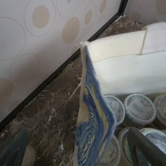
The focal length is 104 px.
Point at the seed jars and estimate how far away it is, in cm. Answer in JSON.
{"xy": [139, 108], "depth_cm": 24.0}
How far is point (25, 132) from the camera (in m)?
0.092
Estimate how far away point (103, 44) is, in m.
0.129
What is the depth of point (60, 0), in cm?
30.7
